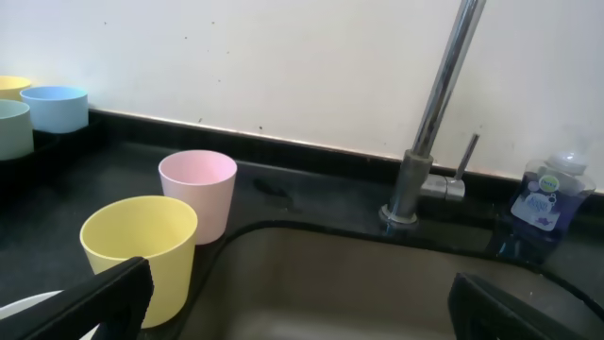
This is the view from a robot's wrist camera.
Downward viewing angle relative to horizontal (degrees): 28
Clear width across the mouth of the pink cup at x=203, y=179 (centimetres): 6.5
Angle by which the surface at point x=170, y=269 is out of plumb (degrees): 4
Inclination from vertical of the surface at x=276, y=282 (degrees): 73
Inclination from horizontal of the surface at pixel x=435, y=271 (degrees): 39
